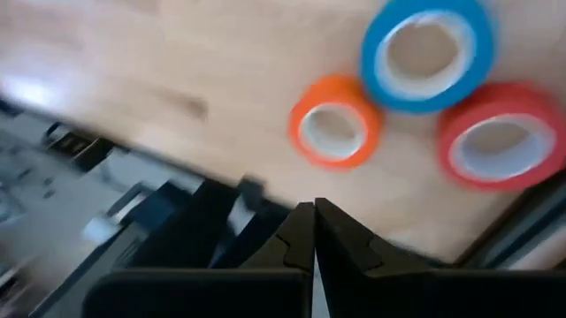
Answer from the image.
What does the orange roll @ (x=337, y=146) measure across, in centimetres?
6
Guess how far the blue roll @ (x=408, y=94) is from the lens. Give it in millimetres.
152
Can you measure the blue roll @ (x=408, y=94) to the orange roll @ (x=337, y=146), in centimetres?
7
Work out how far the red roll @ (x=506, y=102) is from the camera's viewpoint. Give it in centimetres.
14
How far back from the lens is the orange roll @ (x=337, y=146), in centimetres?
21
